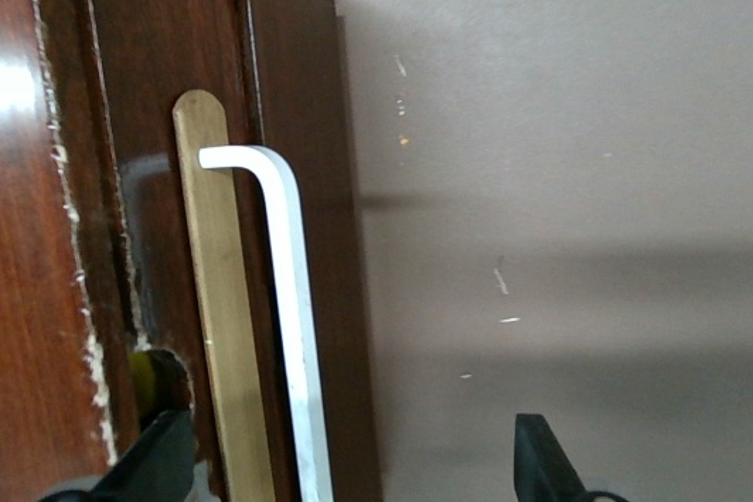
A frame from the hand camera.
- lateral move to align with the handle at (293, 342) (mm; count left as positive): +23
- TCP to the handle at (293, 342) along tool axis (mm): 29
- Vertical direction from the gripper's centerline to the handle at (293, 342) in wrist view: up
